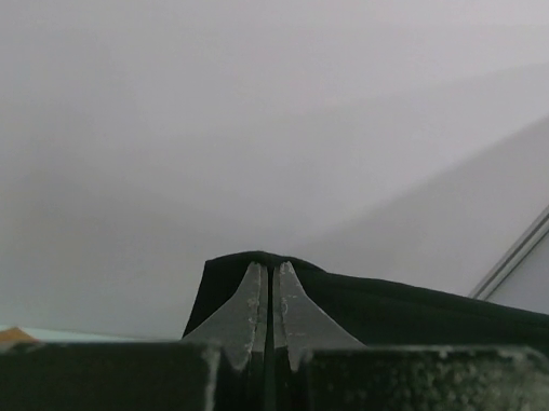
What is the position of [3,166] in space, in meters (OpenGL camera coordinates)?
(-0.380, 0.054, -0.592)

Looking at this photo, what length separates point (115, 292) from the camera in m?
0.758

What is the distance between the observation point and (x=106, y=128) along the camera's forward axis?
0.598 metres

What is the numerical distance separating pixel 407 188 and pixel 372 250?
0.150 m

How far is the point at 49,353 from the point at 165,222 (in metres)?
0.689

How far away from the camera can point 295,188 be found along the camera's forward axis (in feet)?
2.386

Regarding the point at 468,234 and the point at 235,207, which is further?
the point at 468,234

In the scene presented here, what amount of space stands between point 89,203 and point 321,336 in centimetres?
64.3

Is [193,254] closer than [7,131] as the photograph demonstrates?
No

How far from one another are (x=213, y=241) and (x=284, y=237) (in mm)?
132

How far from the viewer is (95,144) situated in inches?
23.85

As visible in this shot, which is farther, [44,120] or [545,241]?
[545,241]

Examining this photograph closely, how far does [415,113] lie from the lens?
2.310 feet

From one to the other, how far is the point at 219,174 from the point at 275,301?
0.585 m

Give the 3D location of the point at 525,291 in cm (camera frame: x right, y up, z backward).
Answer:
(55.9, -19.2, -92.2)

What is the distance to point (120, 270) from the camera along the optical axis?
2.405ft

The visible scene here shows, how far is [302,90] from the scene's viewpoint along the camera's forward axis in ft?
2.082

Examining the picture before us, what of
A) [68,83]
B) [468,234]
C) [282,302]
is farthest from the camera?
[468,234]

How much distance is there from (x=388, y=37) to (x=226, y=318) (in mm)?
621

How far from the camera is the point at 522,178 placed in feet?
2.768

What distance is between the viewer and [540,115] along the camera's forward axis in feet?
2.523

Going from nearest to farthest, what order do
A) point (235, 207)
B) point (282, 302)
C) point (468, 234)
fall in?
point (282, 302) < point (235, 207) < point (468, 234)

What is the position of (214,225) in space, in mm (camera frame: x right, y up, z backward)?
(-104, -36, -730)
